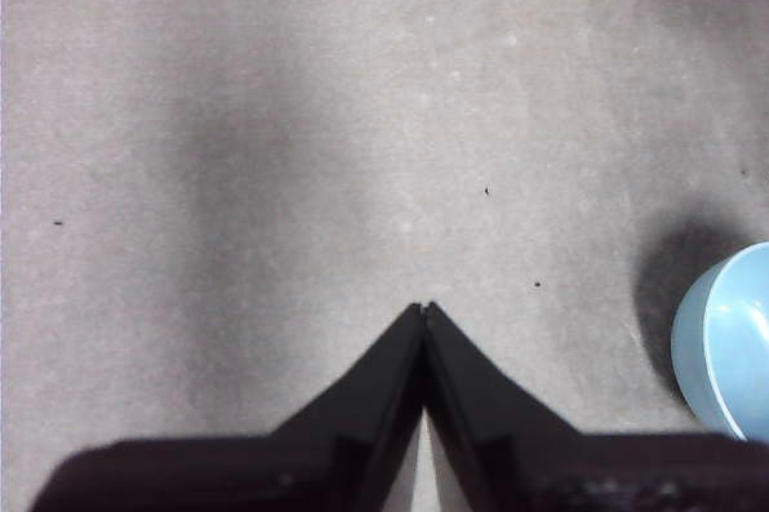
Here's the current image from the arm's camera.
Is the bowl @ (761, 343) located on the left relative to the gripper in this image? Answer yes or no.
No

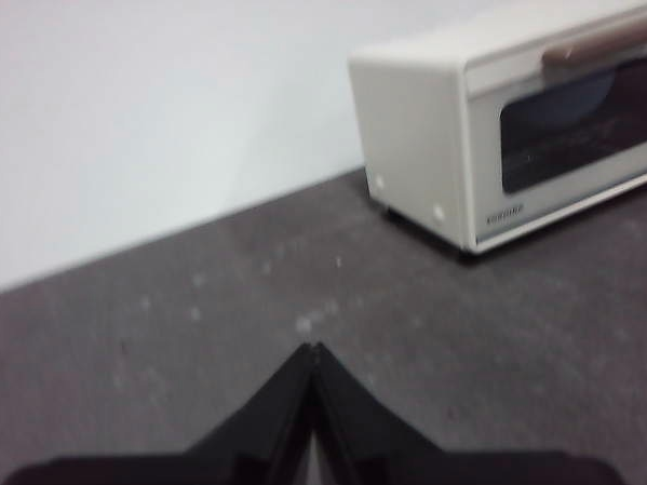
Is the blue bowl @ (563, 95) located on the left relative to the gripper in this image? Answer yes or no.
No

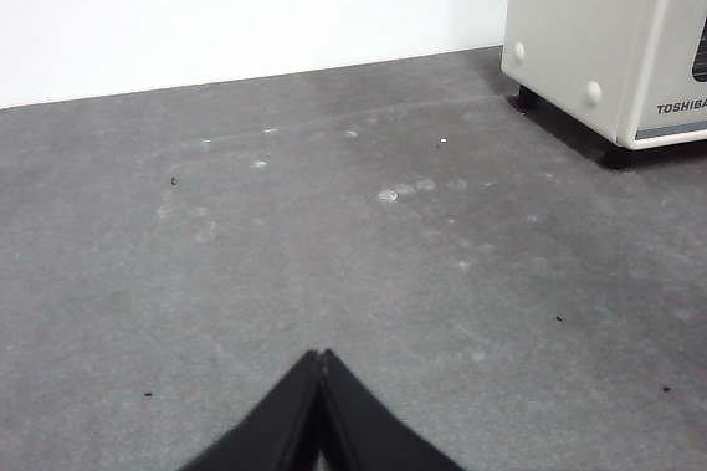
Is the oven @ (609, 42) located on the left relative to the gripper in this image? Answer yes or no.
No

